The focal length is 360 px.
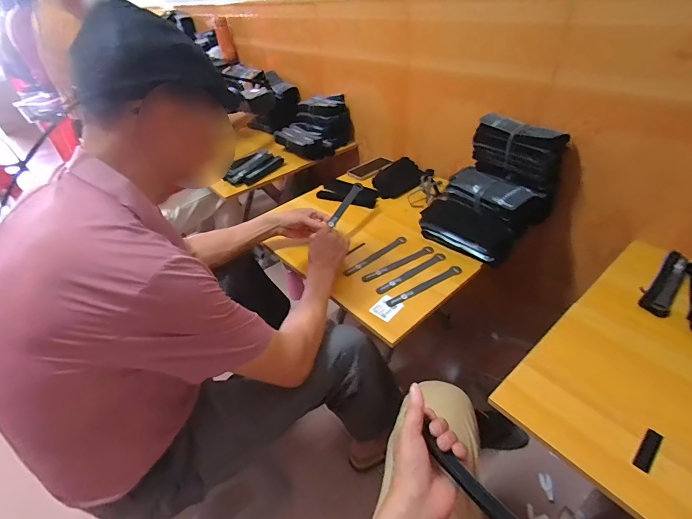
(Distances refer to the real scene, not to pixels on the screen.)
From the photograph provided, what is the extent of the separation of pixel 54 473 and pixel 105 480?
0.218 ft

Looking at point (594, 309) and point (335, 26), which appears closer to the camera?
point (594, 309)

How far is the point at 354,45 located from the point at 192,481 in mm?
1446

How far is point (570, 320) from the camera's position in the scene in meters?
0.694

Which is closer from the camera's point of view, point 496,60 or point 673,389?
point 673,389

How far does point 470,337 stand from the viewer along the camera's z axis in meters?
1.359

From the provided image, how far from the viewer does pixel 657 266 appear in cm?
75.8

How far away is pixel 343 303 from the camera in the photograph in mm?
777

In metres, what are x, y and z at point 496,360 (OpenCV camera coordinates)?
(0.564, 0.377, 1.357)

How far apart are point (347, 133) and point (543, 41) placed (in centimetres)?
73.3

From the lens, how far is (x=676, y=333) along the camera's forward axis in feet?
2.173

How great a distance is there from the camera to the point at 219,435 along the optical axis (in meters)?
0.642

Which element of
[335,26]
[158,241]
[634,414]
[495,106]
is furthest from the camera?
[335,26]

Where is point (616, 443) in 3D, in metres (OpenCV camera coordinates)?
(0.385, 0.262, 0.521)

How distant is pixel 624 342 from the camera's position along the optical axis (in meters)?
0.664

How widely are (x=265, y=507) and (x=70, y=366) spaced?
2.148ft

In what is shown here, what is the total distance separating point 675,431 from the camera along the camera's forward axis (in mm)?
536

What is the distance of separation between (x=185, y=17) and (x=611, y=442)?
268.9 cm

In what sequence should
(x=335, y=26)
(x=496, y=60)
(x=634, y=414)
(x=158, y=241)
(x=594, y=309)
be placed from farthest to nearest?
(x=335, y=26) → (x=496, y=60) → (x=594, y=309) → (x=634, y=414) → (x=158, y=241)

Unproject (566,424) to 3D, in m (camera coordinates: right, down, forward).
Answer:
(0.329, 0.245, 0.545)

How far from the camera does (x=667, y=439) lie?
0.522 metres

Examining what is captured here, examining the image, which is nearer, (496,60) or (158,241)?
(158,241)

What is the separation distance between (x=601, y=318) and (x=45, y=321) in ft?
2.902
